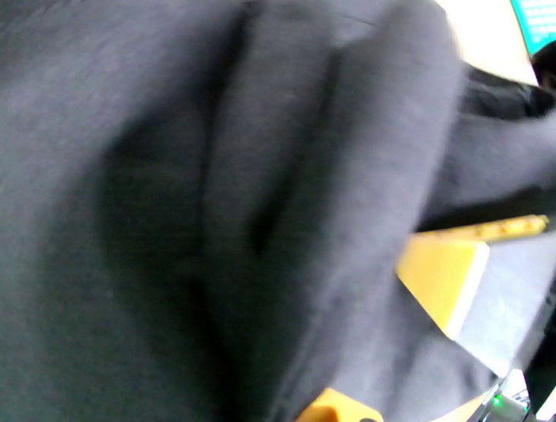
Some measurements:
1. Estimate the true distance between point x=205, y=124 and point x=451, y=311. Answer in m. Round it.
0.10 m.
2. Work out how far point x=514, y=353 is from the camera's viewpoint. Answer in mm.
83 mm.
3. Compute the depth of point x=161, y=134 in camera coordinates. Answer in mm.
89 mm.
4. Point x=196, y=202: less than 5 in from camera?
Yes.
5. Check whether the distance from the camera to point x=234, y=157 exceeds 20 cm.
No.
